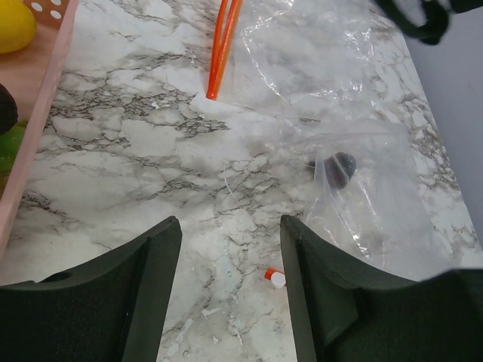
(1) How far forward must the end effector still travel before its fingertips draw level with the pink perforated basket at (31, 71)? Answer in m.
Solution: about 0.169 m
(2) How far left or right should I steer the arm to line up with the pink perforated basket? Answer in m.
Solution: 0.184 m to the left
(3) Looking at the gripper, is the yellow oval lemon off to its left or its right?
Solution: left
(4) Would the gripper still be short of the yellow oval lemon after advancing 0.073 m in the direction it points? Return a boolean.
Solution: true
